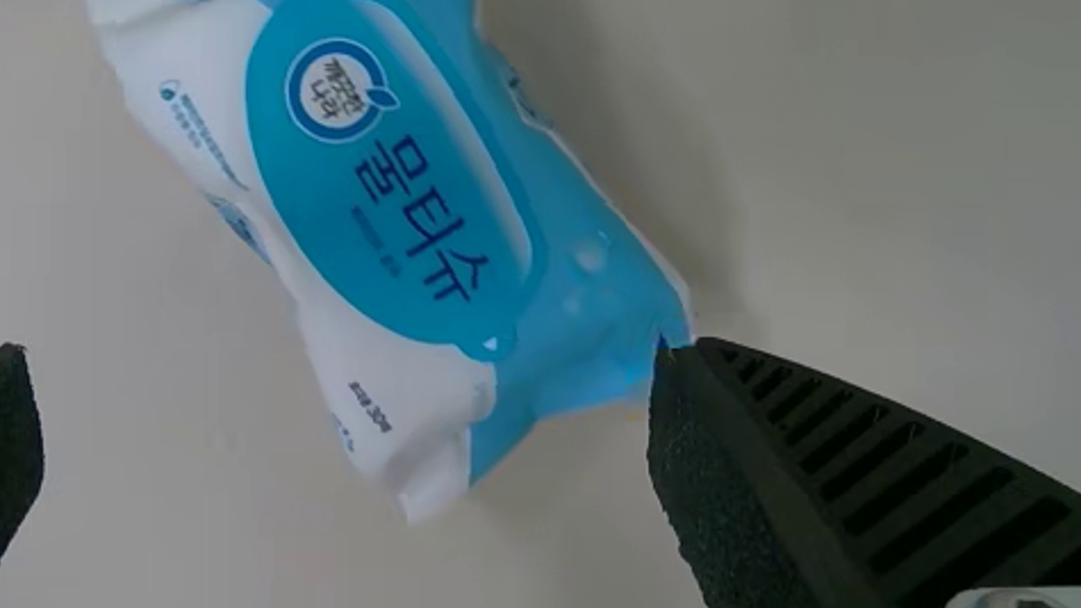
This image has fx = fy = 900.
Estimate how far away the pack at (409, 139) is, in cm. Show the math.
Physical size ~ 6.8 cm
Endpoints: (245, 241), (513, 76)
Size in pixels = sqrt((513 - 245)**2 + (241 - 76)**2) = 315 px
Depth = focal length * physical size / size in pixels = 900 * 6.8 / 315 = 19.4 cm
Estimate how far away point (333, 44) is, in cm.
17.6
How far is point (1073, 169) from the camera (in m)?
0.23
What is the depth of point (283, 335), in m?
0.24
